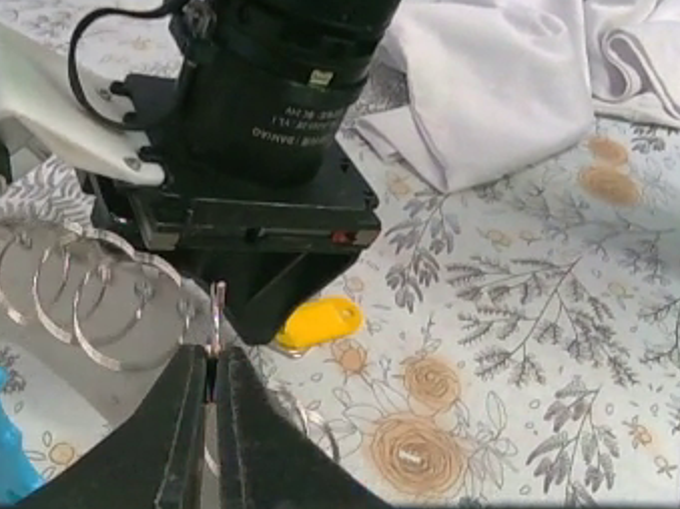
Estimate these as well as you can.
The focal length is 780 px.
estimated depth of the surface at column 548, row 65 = 52.5 cm
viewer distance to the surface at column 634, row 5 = 58.2 cm
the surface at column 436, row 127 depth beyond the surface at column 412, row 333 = 11.3 cm
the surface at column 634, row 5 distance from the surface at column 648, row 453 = 34.9 cm
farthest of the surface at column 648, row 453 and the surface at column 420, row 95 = the surface at column 420, row 95
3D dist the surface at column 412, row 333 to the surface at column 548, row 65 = 23.6 cm
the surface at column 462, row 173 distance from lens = 47.4 cm
